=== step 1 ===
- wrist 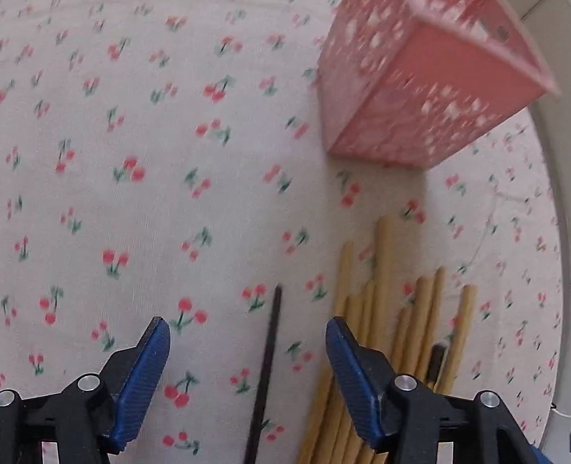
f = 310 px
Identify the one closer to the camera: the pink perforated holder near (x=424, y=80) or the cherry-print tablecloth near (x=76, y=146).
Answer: the pink perforated holder
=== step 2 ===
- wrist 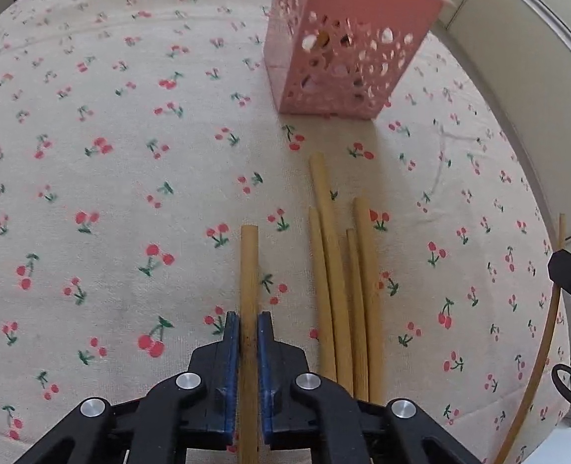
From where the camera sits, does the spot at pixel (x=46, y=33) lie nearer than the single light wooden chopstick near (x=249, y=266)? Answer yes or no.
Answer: no
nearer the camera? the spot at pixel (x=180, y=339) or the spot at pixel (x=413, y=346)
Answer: the spot at pixel (x=180, y=339)
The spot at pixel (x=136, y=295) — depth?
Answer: about 12.2 cm
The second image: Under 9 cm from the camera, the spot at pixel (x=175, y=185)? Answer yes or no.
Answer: no
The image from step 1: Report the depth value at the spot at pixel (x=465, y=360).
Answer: about 15.8 cm
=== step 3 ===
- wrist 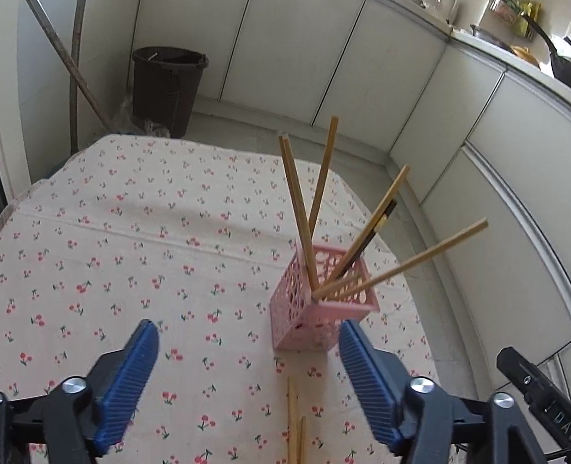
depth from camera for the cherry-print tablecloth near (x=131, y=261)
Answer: about 32.8 cm
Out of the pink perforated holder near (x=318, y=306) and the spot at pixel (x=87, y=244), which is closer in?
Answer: the pink perforated holder near (x=318, y=306)
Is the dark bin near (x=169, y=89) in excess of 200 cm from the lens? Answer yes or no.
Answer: no
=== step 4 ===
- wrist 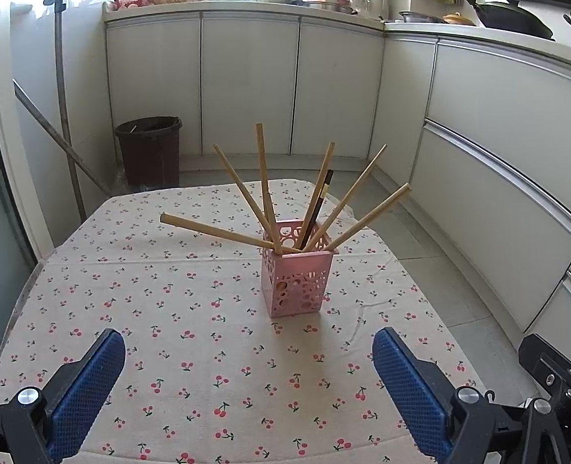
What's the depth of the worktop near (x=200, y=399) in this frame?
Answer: about 27.6 cm
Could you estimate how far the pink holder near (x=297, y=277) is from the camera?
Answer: about 35.6 cm
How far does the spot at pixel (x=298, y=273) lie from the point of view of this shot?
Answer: about 35.2 cm
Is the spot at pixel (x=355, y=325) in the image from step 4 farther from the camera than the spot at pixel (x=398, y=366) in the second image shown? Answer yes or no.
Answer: yes
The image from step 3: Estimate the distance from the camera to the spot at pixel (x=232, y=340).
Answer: about 31.0 cm
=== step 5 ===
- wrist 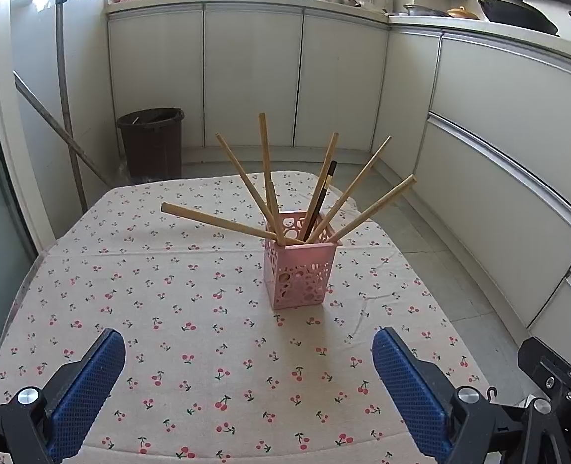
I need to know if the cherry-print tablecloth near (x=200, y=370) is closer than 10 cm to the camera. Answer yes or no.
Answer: no
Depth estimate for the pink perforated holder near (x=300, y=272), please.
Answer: about 35.5 cm
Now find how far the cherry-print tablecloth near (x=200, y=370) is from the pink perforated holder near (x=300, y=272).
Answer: about 15.7 cm
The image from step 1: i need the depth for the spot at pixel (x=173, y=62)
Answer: about 15.2 cm
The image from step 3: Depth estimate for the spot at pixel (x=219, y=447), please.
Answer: about 22.4 cm
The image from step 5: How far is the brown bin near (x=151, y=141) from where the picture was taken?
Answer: about 96.9 cm
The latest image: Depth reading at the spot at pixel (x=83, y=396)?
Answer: about 6.4 cm
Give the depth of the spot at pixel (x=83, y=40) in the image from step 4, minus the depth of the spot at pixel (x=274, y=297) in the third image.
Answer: 38.5 cm
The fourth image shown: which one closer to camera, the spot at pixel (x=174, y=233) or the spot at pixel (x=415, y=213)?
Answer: the spot at pixel (x=174, y=233)
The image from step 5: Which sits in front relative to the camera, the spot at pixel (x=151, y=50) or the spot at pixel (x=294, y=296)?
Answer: the spot at pixel (x=294, y=296)
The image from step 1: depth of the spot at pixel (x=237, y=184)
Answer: about 14.6 cm
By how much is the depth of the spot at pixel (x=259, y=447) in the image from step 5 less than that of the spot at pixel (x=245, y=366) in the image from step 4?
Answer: 8.3 cm
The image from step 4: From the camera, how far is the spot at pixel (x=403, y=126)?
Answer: about 115.9 cm
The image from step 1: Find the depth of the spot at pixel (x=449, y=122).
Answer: about 11.8 cm
